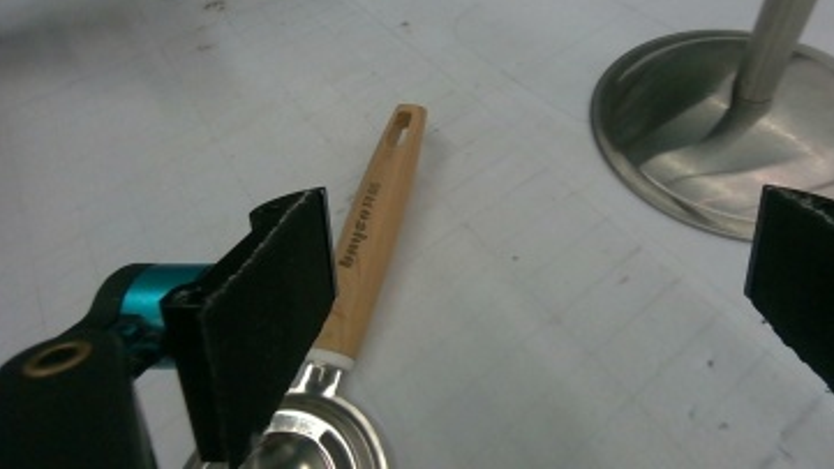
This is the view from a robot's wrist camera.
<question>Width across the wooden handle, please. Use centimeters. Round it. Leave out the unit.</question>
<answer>2</answer>
